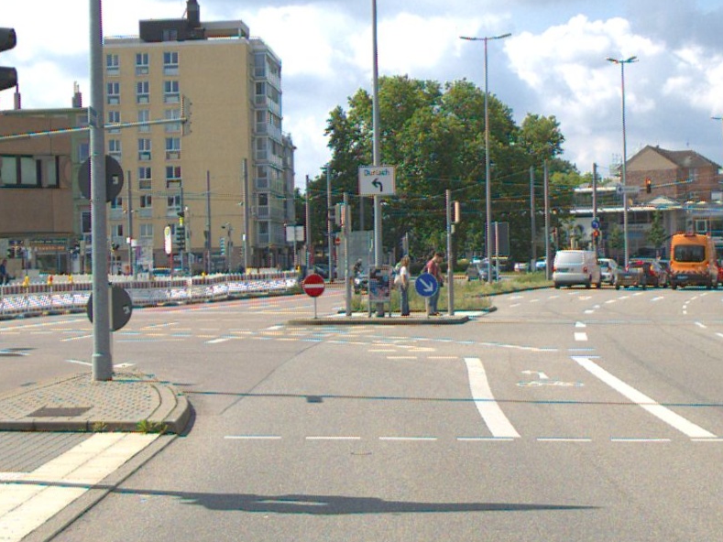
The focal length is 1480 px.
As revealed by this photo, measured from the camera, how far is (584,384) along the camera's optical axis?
19.4m

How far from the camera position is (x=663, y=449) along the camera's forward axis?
41.7 ft

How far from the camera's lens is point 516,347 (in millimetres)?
27505

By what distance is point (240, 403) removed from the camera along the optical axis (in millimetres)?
16937

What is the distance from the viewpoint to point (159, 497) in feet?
33.2

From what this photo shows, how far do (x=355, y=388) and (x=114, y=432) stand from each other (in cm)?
585

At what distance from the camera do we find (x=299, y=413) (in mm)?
15719

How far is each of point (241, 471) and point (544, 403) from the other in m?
6.33

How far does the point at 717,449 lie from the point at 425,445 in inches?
98.2

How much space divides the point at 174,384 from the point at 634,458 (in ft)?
26.3

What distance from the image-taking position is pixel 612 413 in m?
15.8

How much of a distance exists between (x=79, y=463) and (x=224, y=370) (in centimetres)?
1035

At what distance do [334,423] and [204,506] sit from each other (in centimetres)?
507

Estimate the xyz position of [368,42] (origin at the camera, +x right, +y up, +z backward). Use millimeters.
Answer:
(183, 5647, -38409)

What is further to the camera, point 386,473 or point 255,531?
point 386,473

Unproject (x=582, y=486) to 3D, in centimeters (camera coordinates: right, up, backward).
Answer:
(159, -148, -1067)

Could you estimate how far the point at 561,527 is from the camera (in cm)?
883

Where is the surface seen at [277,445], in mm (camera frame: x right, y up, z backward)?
(-735, -1456, -12925)

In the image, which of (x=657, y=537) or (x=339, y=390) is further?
(x=339, y=390)

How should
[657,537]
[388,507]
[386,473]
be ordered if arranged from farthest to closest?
[386,473] > [388,507] > [657,537]

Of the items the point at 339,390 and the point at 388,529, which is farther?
the point at 339,390

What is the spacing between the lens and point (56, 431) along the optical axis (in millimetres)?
13607

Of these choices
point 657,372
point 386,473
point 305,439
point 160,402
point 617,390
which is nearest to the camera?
point 386,473
